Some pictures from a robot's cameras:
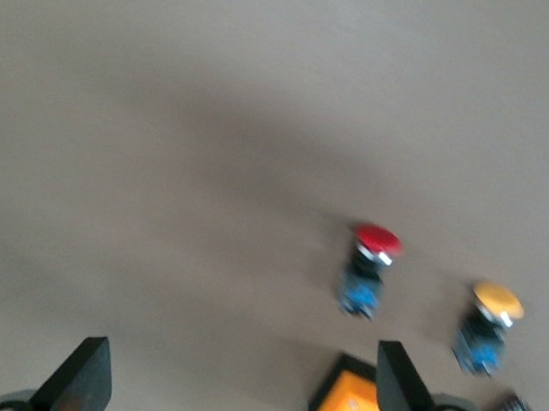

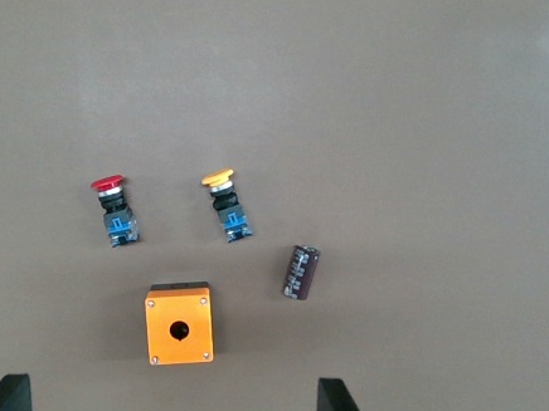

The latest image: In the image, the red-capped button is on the left.
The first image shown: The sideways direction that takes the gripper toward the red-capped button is right.
